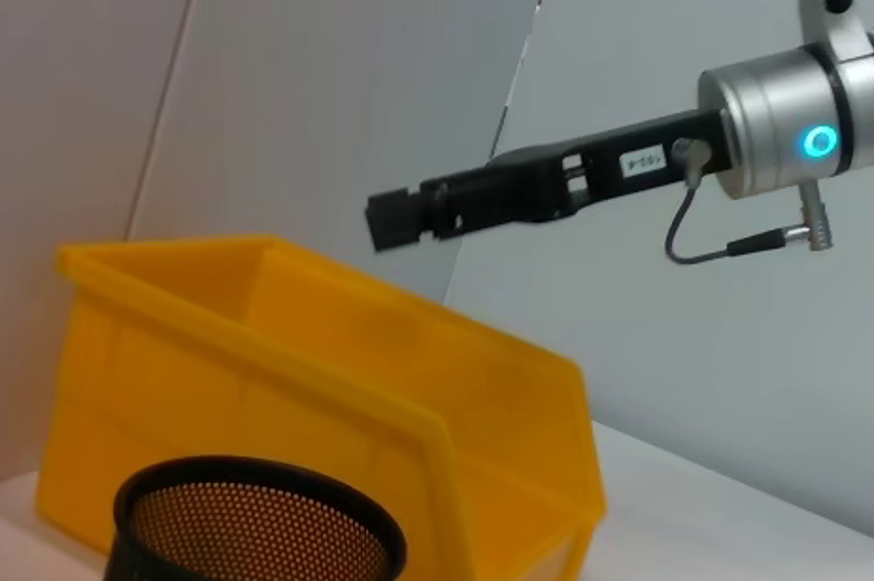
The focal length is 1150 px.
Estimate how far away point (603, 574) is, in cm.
61.4
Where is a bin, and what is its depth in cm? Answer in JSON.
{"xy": [246, 348], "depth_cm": 43.7}
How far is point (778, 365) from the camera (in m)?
0.837
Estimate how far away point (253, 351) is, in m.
0.436
